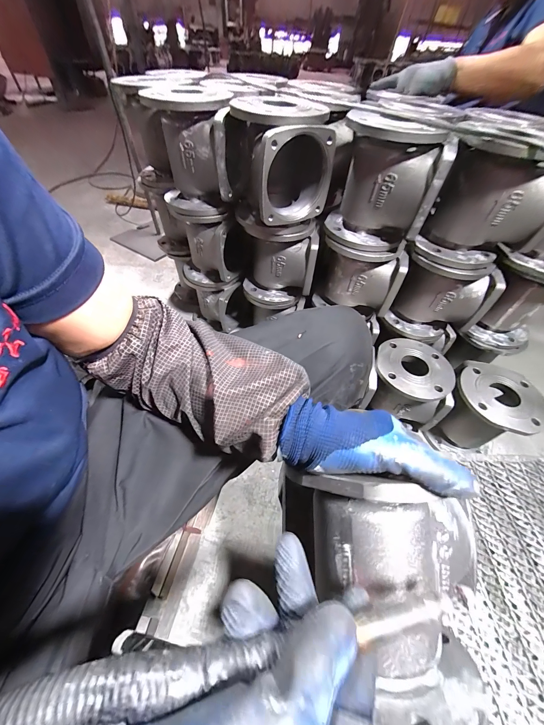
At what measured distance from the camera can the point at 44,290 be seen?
17.2 centimetres

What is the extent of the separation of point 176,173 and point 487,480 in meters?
0.88

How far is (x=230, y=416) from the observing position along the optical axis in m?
0.24

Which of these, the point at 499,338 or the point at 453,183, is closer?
the point at 453,183

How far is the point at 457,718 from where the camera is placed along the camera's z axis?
0.21m

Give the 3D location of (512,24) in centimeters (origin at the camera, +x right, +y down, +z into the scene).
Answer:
(65.0, -91.5, 72.2)

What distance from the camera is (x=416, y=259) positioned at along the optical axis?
0.56 meters

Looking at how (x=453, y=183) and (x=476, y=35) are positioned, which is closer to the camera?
(x=453, y=183)

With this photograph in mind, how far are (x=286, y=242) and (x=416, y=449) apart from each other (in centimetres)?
53.1

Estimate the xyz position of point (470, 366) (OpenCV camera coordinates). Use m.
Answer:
(0.481, 0.010, 0.646)

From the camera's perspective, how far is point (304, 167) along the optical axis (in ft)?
1.71

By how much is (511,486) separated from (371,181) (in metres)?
0.60

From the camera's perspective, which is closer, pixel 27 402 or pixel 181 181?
pixel 27 402

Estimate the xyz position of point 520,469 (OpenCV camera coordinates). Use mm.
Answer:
(449, 193, 483)

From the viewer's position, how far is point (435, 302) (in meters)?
0.62

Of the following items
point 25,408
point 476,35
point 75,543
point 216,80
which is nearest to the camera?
point 25,408

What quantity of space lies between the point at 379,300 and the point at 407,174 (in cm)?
25.5

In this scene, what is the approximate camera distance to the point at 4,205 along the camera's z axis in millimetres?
144

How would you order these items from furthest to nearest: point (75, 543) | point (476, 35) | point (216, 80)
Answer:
point (476, 35) > point (216, 80) > point (75, 543)

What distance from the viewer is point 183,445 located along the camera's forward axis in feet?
0.98

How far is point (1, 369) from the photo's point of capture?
14.7 cm

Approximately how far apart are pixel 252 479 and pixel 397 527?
45.3 cm

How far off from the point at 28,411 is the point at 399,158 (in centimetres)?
59.8
